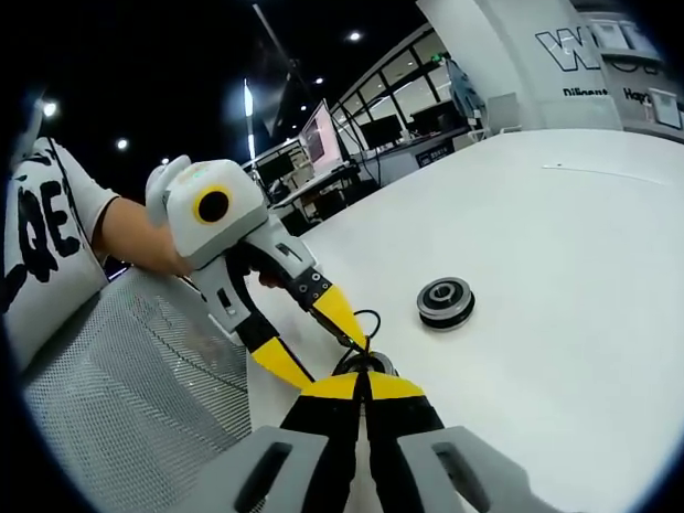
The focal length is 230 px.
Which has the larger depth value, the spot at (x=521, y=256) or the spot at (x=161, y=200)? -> the spot at (x=521, y=256)
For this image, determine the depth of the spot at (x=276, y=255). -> 16.5 cm
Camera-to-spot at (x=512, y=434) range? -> 6.3 cm
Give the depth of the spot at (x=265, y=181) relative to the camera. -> 342.9 cm
